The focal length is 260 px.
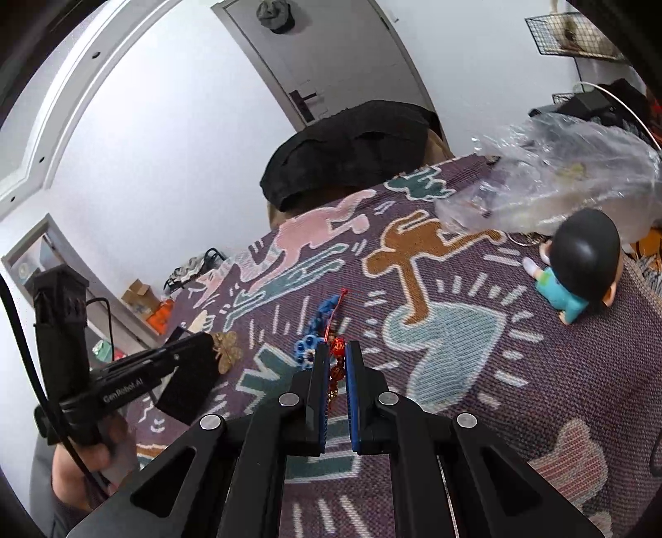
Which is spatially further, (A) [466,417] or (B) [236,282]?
(B) [236,282]

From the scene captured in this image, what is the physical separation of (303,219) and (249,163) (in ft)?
4.446

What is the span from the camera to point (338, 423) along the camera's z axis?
0.626 ft

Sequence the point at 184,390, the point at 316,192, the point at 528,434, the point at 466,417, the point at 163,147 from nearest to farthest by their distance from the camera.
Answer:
the point at 466,417 < the point at 528,434 < the point at 184,390 < the point at 316,192 < the point at 163,147

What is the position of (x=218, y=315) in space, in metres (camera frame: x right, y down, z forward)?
(-0.215, 0.056, 0.434)

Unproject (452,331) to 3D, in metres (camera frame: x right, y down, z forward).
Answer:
(0.101, 0.040, 0.201)

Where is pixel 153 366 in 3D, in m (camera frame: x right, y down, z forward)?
(-0.127, 0.056, 0.138)

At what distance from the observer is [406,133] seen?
0.501 meters

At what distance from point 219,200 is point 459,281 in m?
1.838

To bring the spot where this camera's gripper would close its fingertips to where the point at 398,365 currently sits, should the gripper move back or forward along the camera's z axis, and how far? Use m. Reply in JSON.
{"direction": "forward", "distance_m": 0.076}

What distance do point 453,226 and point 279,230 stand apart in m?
0.342

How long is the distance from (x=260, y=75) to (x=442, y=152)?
1353 mm

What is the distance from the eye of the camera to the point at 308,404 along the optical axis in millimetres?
78

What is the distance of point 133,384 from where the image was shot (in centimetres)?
11.4

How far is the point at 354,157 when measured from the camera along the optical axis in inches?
22.70

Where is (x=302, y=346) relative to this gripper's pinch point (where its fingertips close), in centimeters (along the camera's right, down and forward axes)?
(-3.4, 2.5, 12.0)

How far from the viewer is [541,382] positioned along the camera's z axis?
0.415 ft

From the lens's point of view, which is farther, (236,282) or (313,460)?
(236,282)

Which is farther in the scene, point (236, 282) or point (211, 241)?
point (211, 241)

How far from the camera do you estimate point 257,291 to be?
418 mm

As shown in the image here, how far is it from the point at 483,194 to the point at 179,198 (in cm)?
200.5

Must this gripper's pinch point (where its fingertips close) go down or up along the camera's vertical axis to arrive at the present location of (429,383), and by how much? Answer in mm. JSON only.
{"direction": "down", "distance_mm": 40}

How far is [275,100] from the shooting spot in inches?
49.46

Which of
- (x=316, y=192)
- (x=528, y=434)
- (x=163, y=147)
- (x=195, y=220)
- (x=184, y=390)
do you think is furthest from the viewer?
(x=195, y=220)

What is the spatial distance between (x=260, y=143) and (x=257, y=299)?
1.457 metres

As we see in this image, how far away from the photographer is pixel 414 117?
1.671ft

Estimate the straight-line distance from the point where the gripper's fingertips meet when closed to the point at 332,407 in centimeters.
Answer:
10.4
